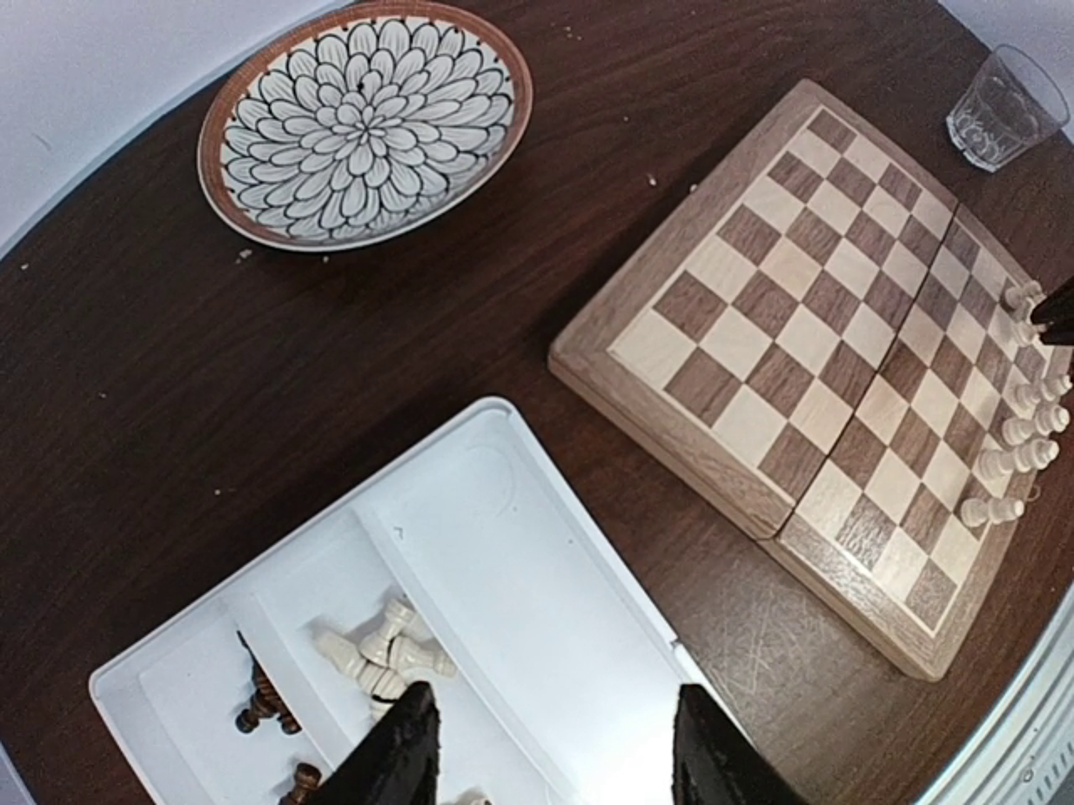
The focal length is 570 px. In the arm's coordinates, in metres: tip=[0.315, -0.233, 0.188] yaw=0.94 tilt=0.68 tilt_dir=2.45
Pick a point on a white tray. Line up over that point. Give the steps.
White tray: pixel (537, 571)
Going straight down, the gripper lands at: (538, 619)
Offset right in the picture ≈ -0.001 m
Offset up in the picture ≈ 0.024 m
Picture right, in the arm's axes = (cos(yaw), sin(yaw)) = (cos(0.94), sin(0.94)) = (0.590, 0.808)
Picture up, in the arm's axes = (-sin(yaw), cos(yaw)) = (-0.808, 0.590)
Move = offset right × picture right + offset up × picture up = -0.001 × (0.590, 0.808) + 0.024 × (-0.808, 0.590) = (-0.020, 0.013) m
Target = tip + move = (0.315, -0.233) + (-0.020, 0.013) = (0.295, -0.220) m
Length of the move = √((-0.020)² + 0.013²) = 0.024 m
Already lined up (within 0.02 m)? 0.024 ≥ 0.02, so no
